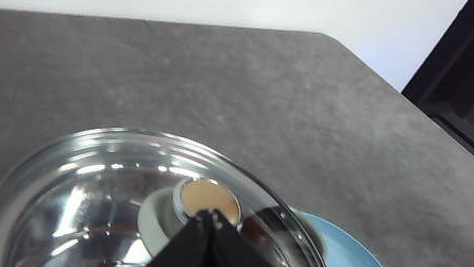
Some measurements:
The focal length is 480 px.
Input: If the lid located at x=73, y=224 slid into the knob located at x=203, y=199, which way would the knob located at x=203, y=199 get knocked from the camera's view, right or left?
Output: Right.
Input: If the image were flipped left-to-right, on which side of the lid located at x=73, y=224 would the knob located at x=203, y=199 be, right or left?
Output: Left.
